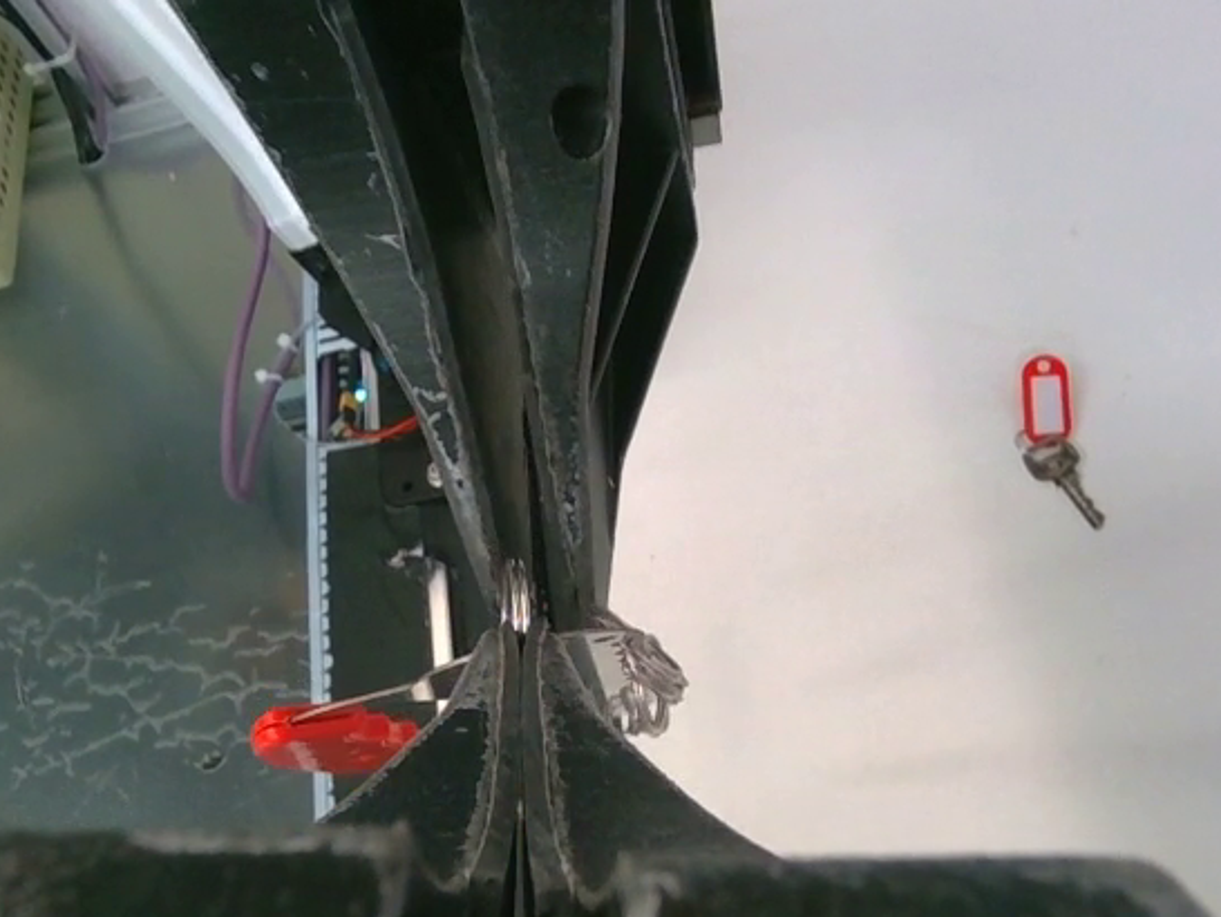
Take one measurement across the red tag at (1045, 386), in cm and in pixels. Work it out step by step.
Real size ~ 4.3 cm
Edges: (1043, 354), (1049, 434)
Size in the image = sqrt((1049 - 1043)**2 + (434 - 354)**2) = 80 px
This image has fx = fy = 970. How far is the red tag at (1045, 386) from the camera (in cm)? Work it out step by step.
Distance from the camera = focal length * real size / size in the image = 970 * 4.3 / 80 = 52.1 cm
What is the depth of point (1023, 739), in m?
0.450
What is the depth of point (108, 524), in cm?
59.2
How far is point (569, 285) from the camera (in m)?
0.136
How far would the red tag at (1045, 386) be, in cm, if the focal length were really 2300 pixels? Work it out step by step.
Distance from the camera = focal length * real size / size in the image = 2300 * 4.3 / 80 = 123.6 cm
